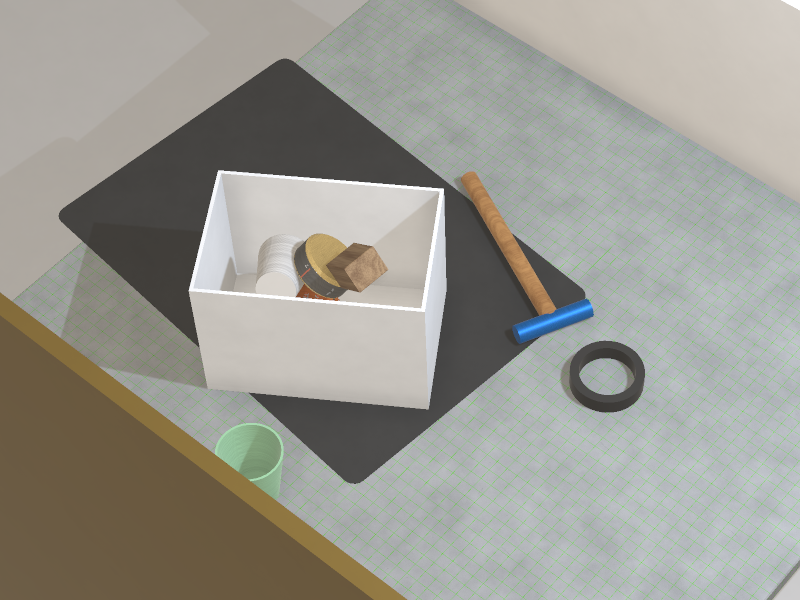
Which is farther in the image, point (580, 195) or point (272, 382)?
point (580, 195)

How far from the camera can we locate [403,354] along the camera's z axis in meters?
2.59

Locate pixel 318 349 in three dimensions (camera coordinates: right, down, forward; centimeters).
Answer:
(-10.5, 6.4, 260.5)

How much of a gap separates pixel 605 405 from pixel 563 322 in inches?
5.62

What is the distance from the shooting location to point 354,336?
2571mm

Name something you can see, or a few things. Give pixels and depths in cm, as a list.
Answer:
- hammer [524, 271]: 278.4 cm

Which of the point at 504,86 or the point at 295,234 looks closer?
the point at 295,234

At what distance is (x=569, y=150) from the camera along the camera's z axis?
294.6cm

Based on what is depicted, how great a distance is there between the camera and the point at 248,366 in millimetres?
2659

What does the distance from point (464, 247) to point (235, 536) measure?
929 millimetres

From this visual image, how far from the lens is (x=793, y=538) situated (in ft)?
8.37

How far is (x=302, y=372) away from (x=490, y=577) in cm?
37.1

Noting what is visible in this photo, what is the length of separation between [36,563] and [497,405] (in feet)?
2.10

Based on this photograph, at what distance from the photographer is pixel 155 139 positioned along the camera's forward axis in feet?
12.61

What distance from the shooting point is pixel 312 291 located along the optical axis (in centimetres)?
270.4

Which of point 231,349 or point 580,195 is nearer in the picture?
point 231,349

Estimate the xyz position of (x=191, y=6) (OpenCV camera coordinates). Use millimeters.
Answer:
(-419, -590, 4052)

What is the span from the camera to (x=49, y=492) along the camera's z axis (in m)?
2.37
